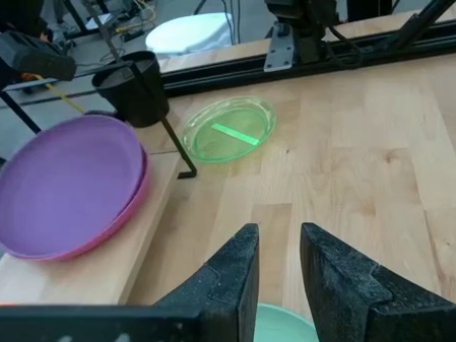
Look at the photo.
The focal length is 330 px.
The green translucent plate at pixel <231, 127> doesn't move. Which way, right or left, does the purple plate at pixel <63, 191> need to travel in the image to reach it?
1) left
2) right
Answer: 2) right
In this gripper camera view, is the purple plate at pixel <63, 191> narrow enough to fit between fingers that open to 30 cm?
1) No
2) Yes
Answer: 2) Yes
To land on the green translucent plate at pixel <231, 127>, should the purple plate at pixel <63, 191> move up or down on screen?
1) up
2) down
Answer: 1) up
